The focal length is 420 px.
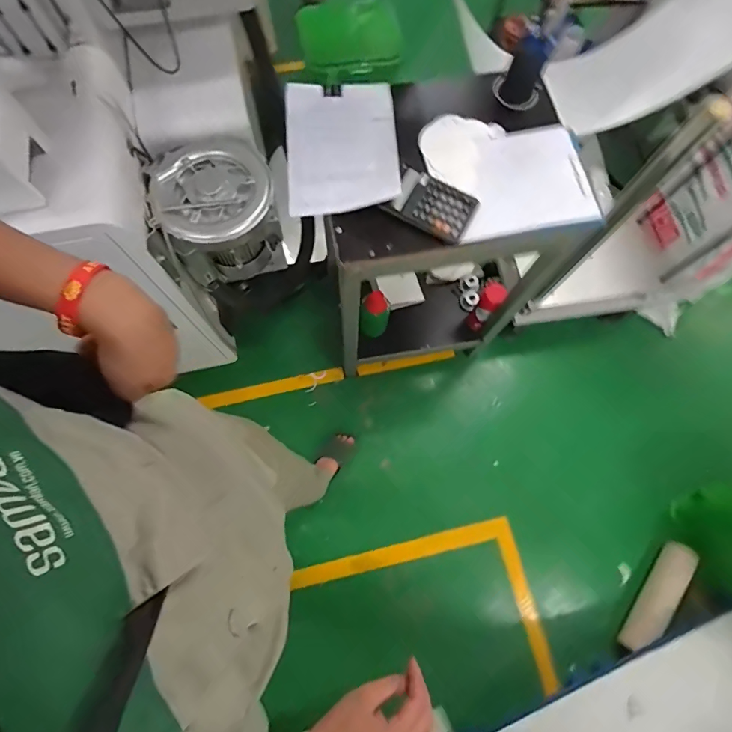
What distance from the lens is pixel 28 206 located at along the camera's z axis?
642 mm

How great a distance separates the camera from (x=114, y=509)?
221 millimetres

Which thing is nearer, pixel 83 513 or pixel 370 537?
pixel 83 513

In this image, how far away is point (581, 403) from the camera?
57.31 inches

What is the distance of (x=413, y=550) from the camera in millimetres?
1370

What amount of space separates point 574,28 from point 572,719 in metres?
2.28

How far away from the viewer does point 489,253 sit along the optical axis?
0.83 meters

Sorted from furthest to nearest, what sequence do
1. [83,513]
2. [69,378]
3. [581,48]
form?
1. [581,48]
2. [69,378]
3. [83,513]

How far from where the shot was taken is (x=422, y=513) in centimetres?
138.5

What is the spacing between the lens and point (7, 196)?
24.36 inches

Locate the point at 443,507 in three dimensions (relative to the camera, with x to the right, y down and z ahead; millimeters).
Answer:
(259, 471, 1396)

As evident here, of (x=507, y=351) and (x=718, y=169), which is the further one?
(x=507, y=351)

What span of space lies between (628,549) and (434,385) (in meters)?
0.81

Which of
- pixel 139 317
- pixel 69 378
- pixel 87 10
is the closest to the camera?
pixel 139 317

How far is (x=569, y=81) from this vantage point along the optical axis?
157.5 cm

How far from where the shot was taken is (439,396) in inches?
58.47

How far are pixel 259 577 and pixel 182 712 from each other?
13.6 centimetres

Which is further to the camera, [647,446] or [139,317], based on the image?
[647,446]

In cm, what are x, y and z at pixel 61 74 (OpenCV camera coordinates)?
(-53.5, -51.2, 73.4)

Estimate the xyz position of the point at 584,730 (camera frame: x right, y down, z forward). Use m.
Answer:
(0.582, 0.968, 1.110)

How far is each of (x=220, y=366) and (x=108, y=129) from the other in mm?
764

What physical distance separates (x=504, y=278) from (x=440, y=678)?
47.76 inches

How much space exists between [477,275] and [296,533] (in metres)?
1.03
